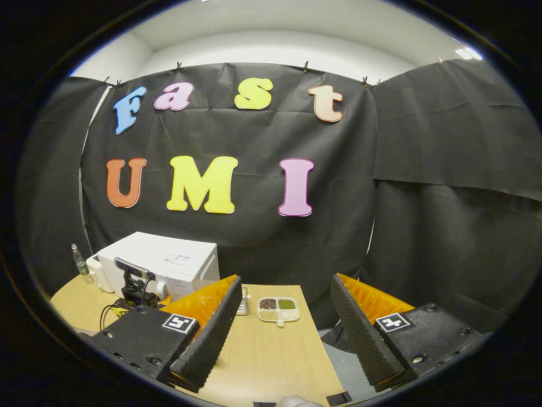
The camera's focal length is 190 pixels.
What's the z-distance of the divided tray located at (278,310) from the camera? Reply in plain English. The camera is 0.594 m from the divided tray located at (278,310).
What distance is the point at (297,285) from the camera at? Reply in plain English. 0.805 m, roughly.
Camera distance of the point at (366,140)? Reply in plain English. Roughly 0.864 m from the viewpoint.
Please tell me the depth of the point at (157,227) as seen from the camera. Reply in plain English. It's 0.828 m away.
